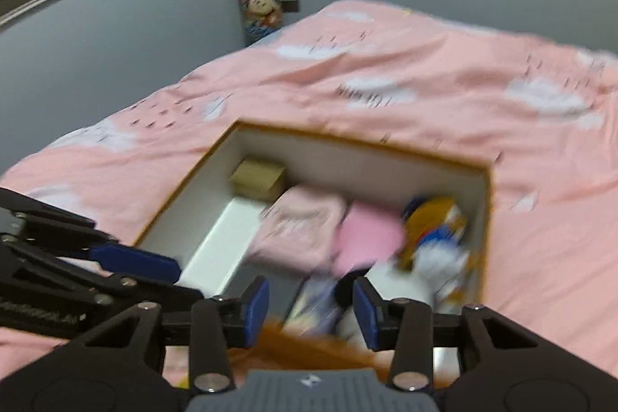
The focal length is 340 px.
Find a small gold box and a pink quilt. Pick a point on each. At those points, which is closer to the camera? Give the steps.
Small gold box: at (256, 179), depth ≈ 40.5 cm
Pink quilt: at (577, 130), depth ≈ 49.4 cm
Comparison: 40.5 < 49.4
Closer: small gold box
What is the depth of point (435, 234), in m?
0.307
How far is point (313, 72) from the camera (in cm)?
63.5
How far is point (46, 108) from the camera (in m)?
1.061
